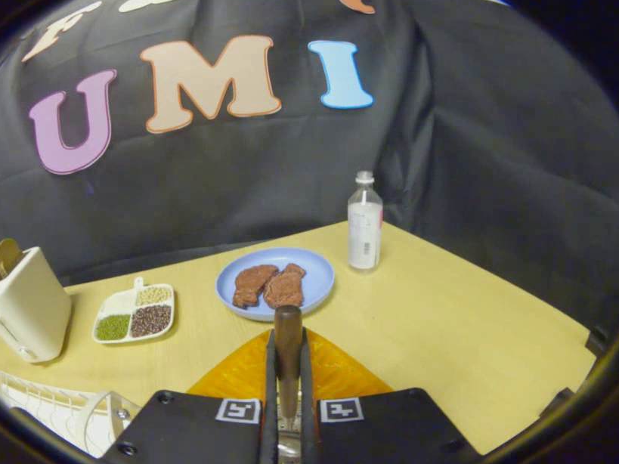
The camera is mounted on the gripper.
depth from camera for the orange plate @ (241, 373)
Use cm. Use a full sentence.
Measured from the camera, the orange plate @ (241, 373) is 8.6 centimetres away.

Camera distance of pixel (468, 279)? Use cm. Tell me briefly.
The camera is separated from pixel (468, 279) by 40.2 centimetres.

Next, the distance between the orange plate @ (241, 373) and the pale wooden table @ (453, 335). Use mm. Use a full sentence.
The straight-line distance between the orange plate @ (241, 373) and the pale wooden table @ (453, 335) is 317 millimetres.

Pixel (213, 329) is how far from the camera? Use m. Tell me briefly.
Pixel (213, 329) lies at roughly 0.324 metres from the camera.

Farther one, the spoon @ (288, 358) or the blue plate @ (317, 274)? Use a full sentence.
Measured from the camera, the farther of the spoon @ (288, 358) and the blue plate @ (317, 274) is the blue plate.

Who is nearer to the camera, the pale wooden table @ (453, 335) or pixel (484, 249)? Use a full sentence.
Of pixel (484, 249) and the pale wooden table @ (453, 335), the one nearer the lens is the pale wooden table @ (453, 335).

